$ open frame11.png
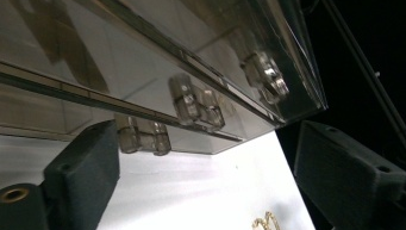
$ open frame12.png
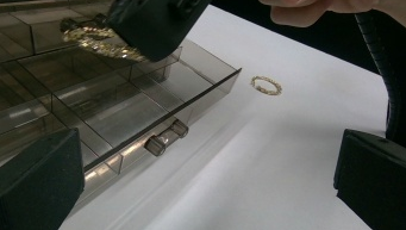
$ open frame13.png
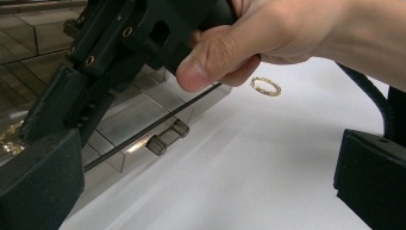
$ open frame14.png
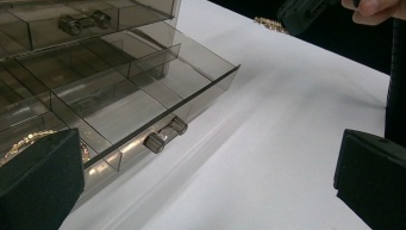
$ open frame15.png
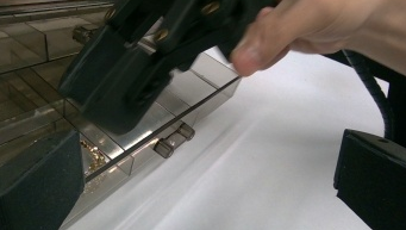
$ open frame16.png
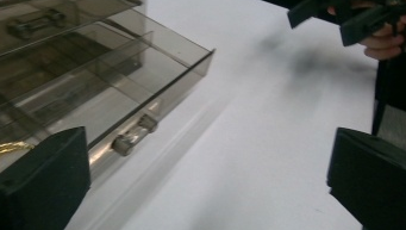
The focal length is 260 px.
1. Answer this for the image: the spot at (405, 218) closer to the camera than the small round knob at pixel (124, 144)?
Yes.
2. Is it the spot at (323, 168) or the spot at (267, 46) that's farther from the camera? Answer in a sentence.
The farther one is the spot at (267, 46).
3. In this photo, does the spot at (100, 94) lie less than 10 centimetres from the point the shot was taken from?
No.
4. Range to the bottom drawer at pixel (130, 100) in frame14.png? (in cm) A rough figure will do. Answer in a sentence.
The camera is 26 centimetres from the bottom drawer at pixel (130, 100) in frame14.png.
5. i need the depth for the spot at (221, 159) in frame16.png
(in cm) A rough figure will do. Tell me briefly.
Roughly 22 centimetres from the viewpoint.
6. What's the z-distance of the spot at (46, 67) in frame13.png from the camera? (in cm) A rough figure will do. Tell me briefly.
16 centimetres, roughly.
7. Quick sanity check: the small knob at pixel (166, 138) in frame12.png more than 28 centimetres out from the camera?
No.
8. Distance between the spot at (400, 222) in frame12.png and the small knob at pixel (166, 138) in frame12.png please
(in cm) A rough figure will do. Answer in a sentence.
My estimate is 13 centimetres.
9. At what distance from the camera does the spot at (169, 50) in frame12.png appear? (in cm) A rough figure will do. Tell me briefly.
10 centimetres.
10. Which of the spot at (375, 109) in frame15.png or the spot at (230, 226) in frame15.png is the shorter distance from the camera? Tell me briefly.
Closer: the spot at (230, 226) in frame15.png
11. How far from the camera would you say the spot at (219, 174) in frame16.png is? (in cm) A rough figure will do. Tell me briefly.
Depth: 21 centimetres.
